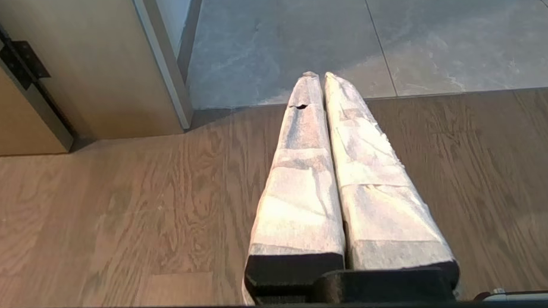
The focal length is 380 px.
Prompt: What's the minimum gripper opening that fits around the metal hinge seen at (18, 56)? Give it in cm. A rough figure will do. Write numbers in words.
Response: six centimetres

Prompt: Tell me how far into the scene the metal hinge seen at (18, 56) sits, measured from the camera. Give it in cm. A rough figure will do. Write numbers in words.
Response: seventy-eight centimetres

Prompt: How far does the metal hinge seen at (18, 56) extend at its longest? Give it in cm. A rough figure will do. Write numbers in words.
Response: ten centimetres

